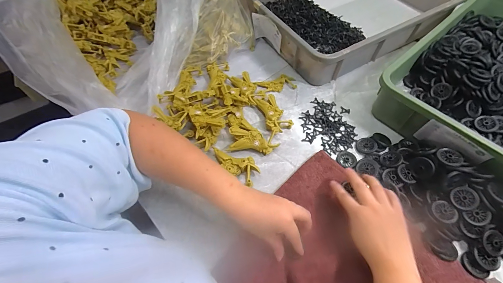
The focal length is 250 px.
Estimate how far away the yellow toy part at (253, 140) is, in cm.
48.9
